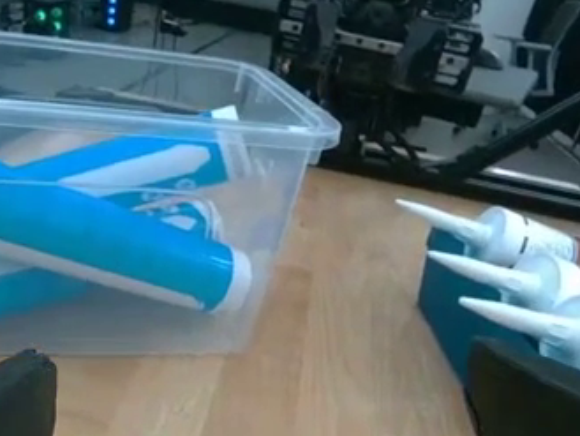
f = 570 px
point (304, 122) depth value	310mm
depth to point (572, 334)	315mm
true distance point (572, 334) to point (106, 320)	248mm
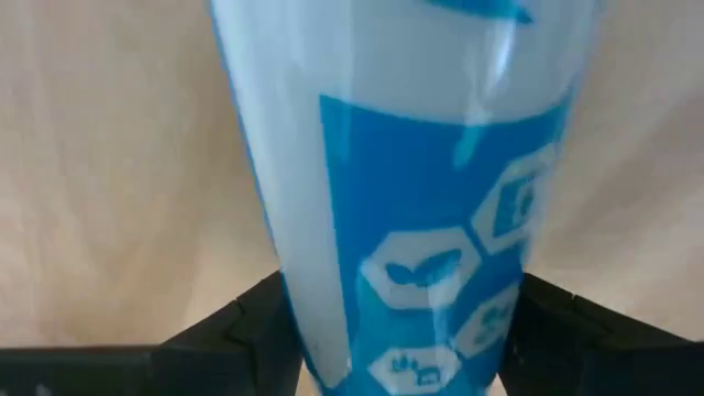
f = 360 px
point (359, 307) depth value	65mm
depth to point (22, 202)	108mm
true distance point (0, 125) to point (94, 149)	23mm
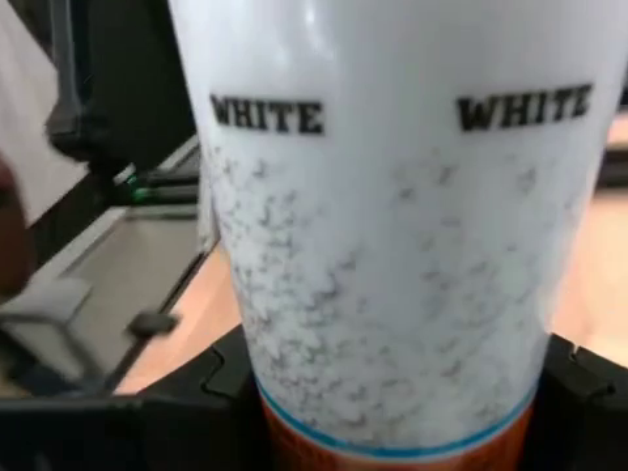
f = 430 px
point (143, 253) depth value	2201mm
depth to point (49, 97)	2190mm
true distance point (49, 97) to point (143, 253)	905mm
